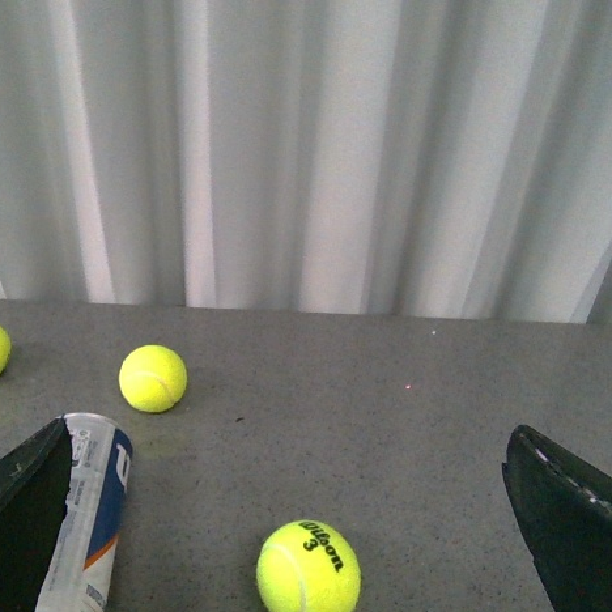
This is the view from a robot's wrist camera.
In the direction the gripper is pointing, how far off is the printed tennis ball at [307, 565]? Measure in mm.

about 120 millimeters

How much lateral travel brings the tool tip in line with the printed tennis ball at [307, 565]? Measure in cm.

3.4 centimeters right

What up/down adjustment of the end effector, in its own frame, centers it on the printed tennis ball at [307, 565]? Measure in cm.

21.4 centimeters down

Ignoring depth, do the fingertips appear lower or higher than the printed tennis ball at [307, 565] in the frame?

higher

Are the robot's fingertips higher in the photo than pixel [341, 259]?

no

